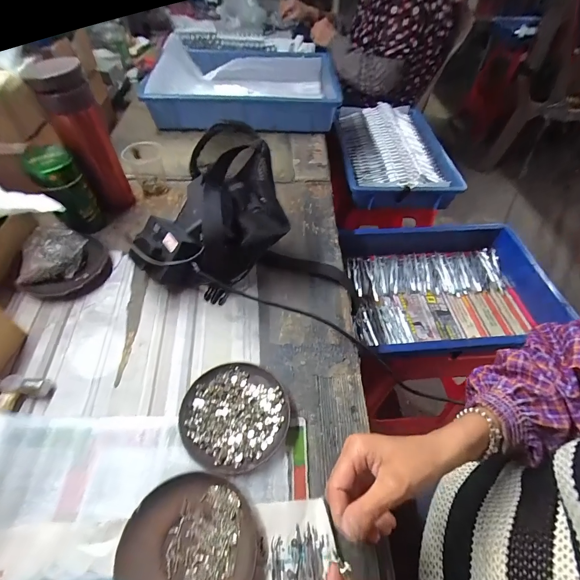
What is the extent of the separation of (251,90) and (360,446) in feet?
2.687

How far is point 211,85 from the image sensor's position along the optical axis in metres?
0.797

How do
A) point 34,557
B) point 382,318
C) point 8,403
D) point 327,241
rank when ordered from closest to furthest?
point 34,557, point 8,403, point 327,241, point 382,318

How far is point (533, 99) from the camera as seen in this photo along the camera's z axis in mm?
1415

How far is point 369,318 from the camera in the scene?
61.4cm

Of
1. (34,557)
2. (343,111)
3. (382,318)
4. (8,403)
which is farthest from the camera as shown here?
(343,111)

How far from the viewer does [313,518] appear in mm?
307

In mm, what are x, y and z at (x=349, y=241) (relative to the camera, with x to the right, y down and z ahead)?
(128, -103, 685)

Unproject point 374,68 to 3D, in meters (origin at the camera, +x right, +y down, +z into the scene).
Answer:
(0.275, -0.722, 1.040)

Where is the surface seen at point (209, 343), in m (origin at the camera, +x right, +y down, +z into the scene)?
(-0.104, 0.069, 0.412)

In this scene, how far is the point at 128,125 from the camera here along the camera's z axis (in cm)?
77.2

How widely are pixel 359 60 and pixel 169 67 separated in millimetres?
642

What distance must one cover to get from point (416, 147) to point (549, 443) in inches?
31.95

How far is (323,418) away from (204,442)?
0.133 m

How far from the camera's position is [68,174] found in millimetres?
441

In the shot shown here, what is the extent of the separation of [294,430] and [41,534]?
0.813 feet

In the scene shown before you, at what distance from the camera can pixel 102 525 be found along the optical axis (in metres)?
0.298

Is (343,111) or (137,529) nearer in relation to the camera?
(137,529)

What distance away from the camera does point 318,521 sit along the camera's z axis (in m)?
0.305

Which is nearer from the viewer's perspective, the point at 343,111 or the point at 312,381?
the point at 312,381

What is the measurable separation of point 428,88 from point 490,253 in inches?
30.01

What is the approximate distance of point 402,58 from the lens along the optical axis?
3.295 feet

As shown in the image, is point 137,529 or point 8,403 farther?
point 8,403
